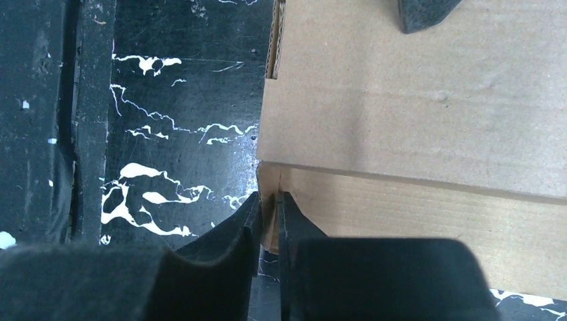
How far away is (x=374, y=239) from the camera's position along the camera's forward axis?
0.034 meters

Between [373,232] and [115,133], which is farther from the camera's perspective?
[115,133]

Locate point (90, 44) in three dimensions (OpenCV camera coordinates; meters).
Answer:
(-0.121, -0.075, 0.180)

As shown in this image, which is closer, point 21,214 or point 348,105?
point 348,105

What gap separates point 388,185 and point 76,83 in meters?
0.198

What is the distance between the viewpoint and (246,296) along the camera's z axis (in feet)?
0.296

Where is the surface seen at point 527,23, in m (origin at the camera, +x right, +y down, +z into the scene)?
(0.080, -0.046, 0.094)

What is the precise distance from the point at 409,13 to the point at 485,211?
0.330ft

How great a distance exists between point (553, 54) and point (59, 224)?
10.34 inches

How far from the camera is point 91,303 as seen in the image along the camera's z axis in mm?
29

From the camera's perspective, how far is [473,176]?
3.81 inches

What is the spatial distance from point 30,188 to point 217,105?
14.0cm

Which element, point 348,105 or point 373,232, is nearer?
point 348,105

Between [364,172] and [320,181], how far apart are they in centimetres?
4.6

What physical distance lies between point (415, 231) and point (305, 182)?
0.194 feet

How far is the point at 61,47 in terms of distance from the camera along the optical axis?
0.598 ft

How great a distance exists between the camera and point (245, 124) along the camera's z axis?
0.162 metres

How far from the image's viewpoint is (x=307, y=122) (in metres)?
0.104

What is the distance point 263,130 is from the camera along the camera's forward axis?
10.7 cm

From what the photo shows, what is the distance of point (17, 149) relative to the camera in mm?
187

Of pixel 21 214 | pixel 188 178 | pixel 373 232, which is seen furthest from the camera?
pixel 21 214

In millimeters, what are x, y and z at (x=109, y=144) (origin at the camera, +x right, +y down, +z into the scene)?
(-105, -11, 174)

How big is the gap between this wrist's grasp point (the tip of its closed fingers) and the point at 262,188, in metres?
0.011

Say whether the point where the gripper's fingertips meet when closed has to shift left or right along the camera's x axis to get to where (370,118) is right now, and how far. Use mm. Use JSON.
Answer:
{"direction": "right", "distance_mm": 38}

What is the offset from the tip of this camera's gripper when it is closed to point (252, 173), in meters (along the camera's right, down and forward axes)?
(-0.010, -0.012, 0.013)

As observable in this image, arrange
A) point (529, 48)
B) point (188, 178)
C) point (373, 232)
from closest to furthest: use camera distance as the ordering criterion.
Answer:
1. point (529, 48)
2. point (373, 232)
3. point (188, 178)

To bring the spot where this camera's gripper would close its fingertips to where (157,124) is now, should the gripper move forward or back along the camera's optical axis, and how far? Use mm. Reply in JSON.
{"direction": "forward", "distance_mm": 21}
